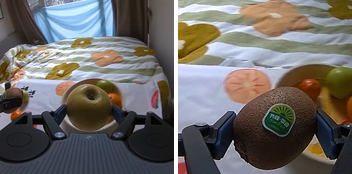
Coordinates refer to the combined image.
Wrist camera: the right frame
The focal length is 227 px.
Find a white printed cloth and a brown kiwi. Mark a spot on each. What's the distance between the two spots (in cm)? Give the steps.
White printed cloth: pixel (189, 91), depth ~ 35.4 cm
Brown kiwi: pixel (275, 127), depth ~ 12.2 cm
Difference in the image plane ~ 14.3 cm
Depth difference = 35.4 - 12.2 = 23.2 cm
Total distance = sqrt(difference in the image plane**2 + depth difference**2) = sqrt(14.3**2 + 23.2**2) = 27.3 cm
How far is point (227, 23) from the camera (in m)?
0.813
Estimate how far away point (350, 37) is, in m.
0.862
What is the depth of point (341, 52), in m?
0.795
